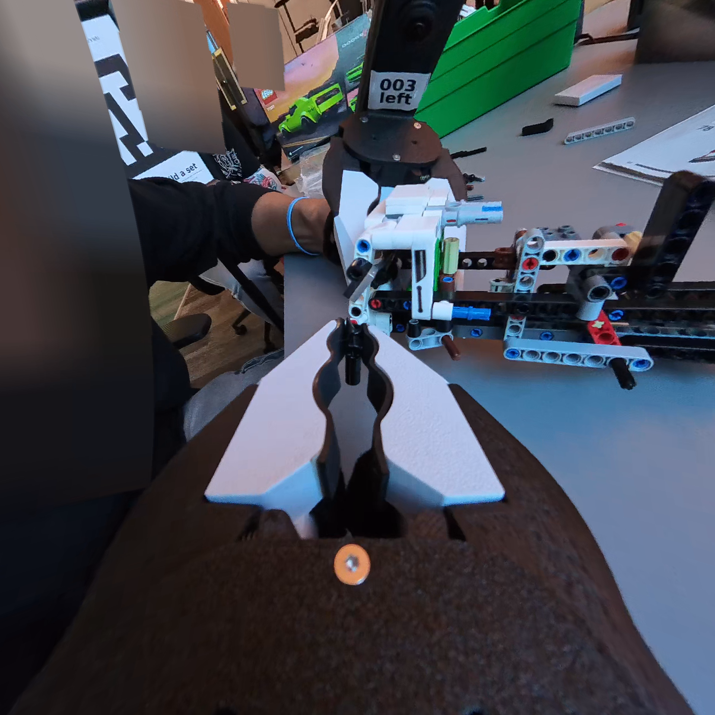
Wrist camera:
Along the viewing direction, how far away is pixel (433, 385)?
94 millimetres.
If you stretched a string from pixel (266, 549) straight to pixel (571, 346), how long would it be?
137 millimetres.
Pixel (266, 549) is how far from the camera?
51 millimetres.
the depth at pixel (181, 228)?
376 millimetres.
need distance pixel (181, 228) to pixel (581, 522)
457 millimetres.
Tell me how far into the scene pixel (295, 423) sits, measured from the camera.
81 millimetres.
Find the depth of pixel (571, 346).
128 millimetres.
Checking: how far is pixel (581, 522) from my camera right now?
59 millimetres.
